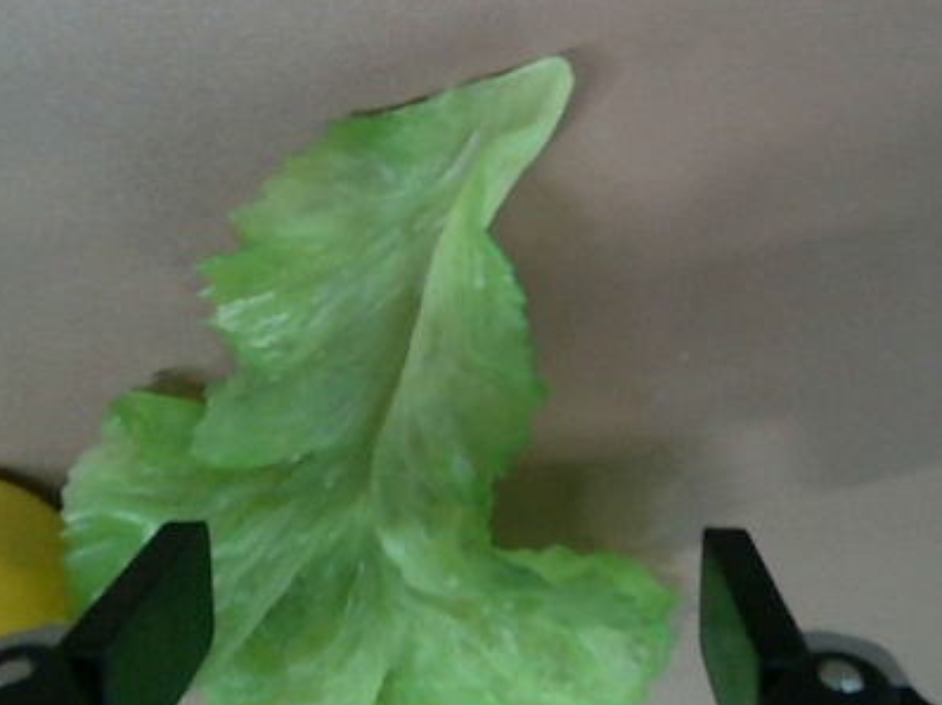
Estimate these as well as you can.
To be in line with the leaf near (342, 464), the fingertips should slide 22 mm left.
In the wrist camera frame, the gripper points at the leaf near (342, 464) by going up.
